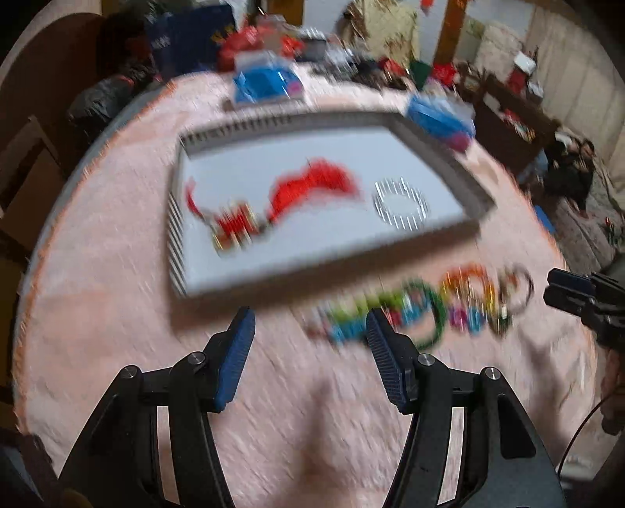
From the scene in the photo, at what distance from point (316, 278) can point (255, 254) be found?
2.16 inches

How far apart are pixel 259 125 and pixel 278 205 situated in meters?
0.144

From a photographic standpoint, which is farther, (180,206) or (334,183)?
(334,183)

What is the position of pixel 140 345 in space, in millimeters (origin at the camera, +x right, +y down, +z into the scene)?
(-134, 71, 147)

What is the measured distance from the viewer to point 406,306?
0.175 meters

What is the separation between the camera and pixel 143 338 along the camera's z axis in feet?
0.495

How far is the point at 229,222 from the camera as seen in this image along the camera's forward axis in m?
0.201

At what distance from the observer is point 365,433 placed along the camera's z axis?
128mm

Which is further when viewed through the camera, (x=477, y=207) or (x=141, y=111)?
(x=141, y=111)

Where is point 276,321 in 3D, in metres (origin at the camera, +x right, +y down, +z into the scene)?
(-0.024, 0.048, 0.170)

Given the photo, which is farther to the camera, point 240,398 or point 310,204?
point 310,204

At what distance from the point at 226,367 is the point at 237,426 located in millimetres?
91

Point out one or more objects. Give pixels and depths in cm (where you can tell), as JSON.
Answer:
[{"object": "grey tray", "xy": [449, 164], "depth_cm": 26.3}, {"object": "dark thin bangle", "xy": [522, 287]}, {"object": "silver bracelet", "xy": [399, 202]}, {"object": "green bangle", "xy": [438, 313]}]

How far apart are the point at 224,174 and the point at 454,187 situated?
0.939ft

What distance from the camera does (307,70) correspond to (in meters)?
0.539

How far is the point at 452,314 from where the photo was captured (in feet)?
0.585

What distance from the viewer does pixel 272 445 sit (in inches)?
4.77

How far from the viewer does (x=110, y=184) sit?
0.807 feet
